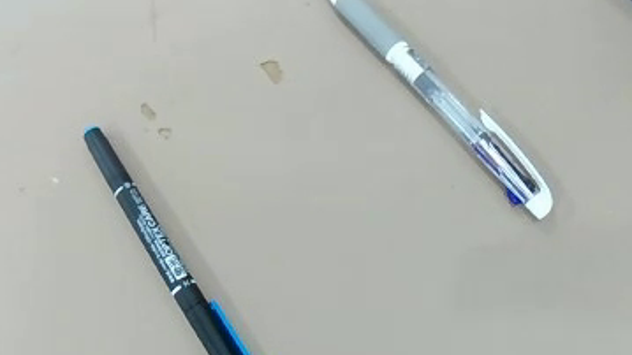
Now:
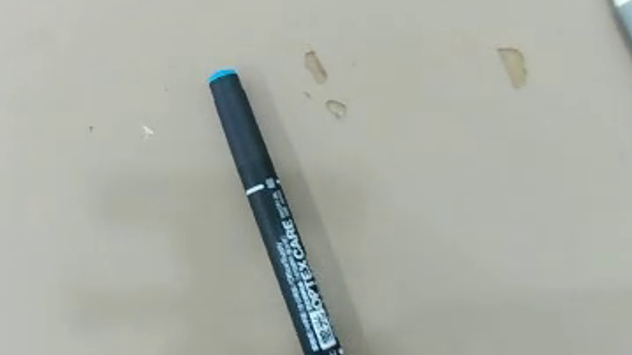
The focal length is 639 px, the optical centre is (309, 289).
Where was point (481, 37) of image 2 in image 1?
[247, 60]
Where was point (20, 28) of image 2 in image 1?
out of view
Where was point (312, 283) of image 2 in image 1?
[164, 240]
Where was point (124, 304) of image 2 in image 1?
[55, 295]
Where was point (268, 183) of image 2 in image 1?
[126, 185]
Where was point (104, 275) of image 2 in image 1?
[40, 278]
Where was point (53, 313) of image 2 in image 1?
[11, 314]
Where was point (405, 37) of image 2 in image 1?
[199, 76]
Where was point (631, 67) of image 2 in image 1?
[356, 41]
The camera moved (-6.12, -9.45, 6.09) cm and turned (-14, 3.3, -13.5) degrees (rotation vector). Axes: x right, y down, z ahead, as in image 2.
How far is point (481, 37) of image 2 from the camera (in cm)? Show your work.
In image 1: (247, 60)
Lens distortion: too large to triangulate
Depth by eye ≈ 17.6 cm
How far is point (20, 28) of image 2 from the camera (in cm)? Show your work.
In image 1: out of view, so can't triangulate
Depth by eye ≈ 18.6 cm
